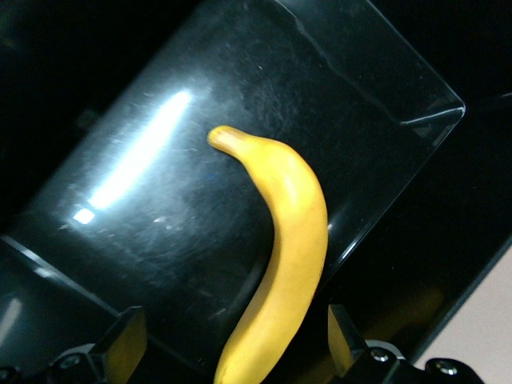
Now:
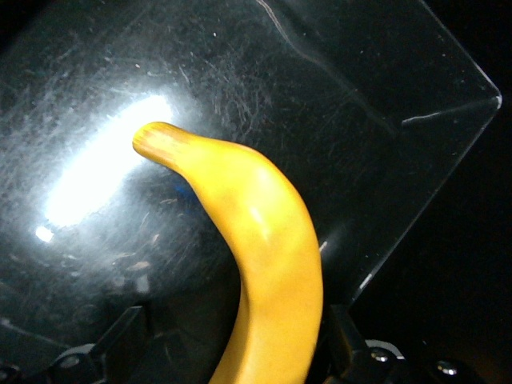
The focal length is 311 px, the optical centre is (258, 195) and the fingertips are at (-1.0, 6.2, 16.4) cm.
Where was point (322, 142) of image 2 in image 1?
[331, 139]
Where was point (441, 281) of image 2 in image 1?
[410, 233]
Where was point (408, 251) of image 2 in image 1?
[391, 216]
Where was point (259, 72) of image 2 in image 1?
[289, 92]
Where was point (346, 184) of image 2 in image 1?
[348, 168]
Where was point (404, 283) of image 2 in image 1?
[386, 236]
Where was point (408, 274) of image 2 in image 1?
[389, 231]
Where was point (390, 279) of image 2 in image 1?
[377, 234]
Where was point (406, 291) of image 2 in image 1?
[387, 241]
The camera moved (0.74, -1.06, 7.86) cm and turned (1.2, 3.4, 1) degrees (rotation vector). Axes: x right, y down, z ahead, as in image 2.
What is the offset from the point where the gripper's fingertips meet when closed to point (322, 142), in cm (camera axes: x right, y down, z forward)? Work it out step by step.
In image 1: (331, 139)
Lens distortion: small
Corrected for the turn = (331, 139) rotated by (-1.2, -3.4, -1) degrees = (311, 145)
Parallax in x = 311 - 322 = -11 px
Pixels from centre = 311 - 258 = 53 px
Depth = (focal length * move right - pixels from centre * move ahead) / parallax = (311 * 0.74 - 53 * 7.86) / (-11) = (230.14 - 416.58) / (-11) = -186.44 / (-11) = 16.9 cm
Right of the camera = (x - centre x) * depth / focal length = (322 - 258) * 16.9 / 311 = 3.5 cm
Down from the camera = (y - centre y) * depth / focal length = (142 - 195) * 16.9 / 311 = -2.9 cm
From the fingertips = (right, down, depth) - fingertips = (3.5, -2.9, 16.9) - (-1.0, 6.2, 16.4) = (4.5, -9.1, 0.5) cm
If I closed now, would that point be between the fingertips? no
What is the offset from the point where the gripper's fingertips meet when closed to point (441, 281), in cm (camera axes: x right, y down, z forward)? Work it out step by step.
In image 1: (410, 233)
Lens distortion: small
Corrected for the turn = (410, 233) rotated by (-1.2, -3.4, -1) degrees = (389, 236)
Parallax in x = 389 - 441 = -52 px
Pixels from centre = 389 - 258 = 131 px
Depth = (focal length * move right - pixels from centre * move ahead) / parallax = (311 * 0.74 - 131 * 7.86) / (-52) = (230.14 - 1029.66) / (-52) = -799.52 / (-52) = 15.4 cm
Right of the camera = (x - centre x) * depth / focal length = (441 - 258) * 15.4 / 311 = 9.1 cm
Down from the camera = (y - centre y) * depth / focal length = (281 - 195) * 15.4 / 311 = 4.3 cm
From the fingertips = (right, down, depth) - fingertips = (9.1, 4.3, 15.4) - (-1.0, 6.2, 16.4) = (10.1, -1.9, -1.0) cm
If I closed now, would that point be between the fingertips? no
